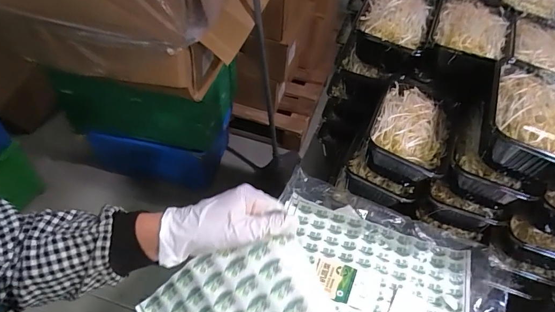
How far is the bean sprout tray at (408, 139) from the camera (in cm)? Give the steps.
Edge pixels: (408, 81), (408, 185)
True size: about 15.9 cm
Size in the image = 185 - 81 = 104 px
Focal length: about 370 px
Depth = focal length * true size / size in the image = 370 * 15.9 / 104 = 56.6 cm
